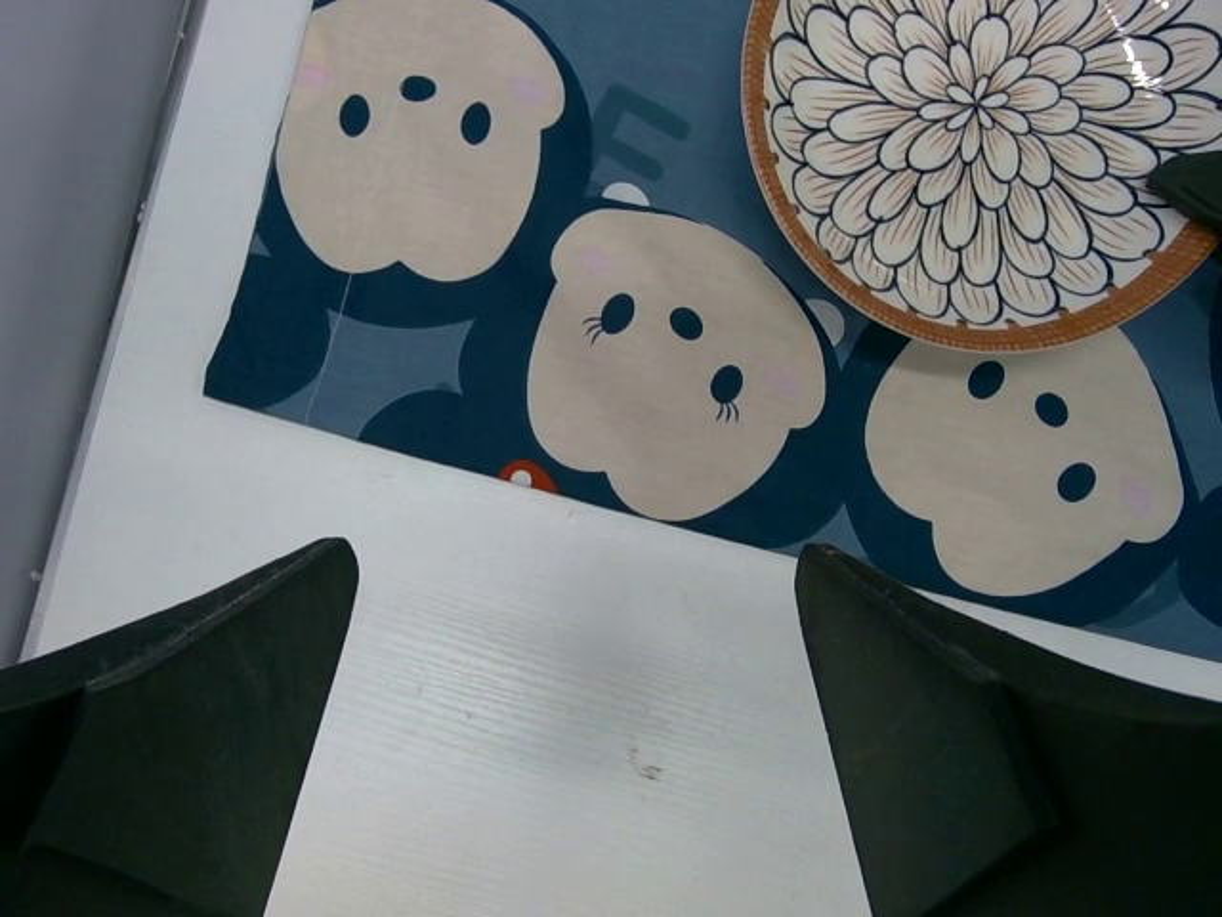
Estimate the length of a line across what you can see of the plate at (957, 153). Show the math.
Physical size ≈ 15.9 cm
Edge pixels: (758, 175), (1146, 175)
Apparent size = 1146 − 758 = 388 px
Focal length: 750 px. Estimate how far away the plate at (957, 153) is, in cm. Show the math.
Depth = focal length × physical size ÷ apparent size = 750 × 15.9 ÷ 388 = 30.7 cm
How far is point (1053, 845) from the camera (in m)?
0.07
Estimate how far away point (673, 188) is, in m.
0.33
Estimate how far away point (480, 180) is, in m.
0.34
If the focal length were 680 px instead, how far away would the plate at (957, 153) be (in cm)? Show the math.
Depth = focal length × physical size ÷ apparent size = 680 × 15.9 ÷ 388 = 27.9 cm
